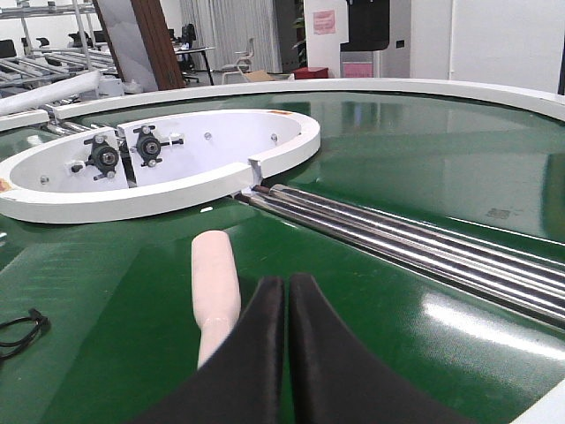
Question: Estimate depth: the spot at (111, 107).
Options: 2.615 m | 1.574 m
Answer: 1.574 m

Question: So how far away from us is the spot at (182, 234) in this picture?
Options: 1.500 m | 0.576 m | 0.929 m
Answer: 0.576 m

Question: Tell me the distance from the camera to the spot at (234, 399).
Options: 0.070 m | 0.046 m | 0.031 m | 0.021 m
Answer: 0.070 m

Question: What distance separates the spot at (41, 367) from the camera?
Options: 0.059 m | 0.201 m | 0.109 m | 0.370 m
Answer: 0.370 m

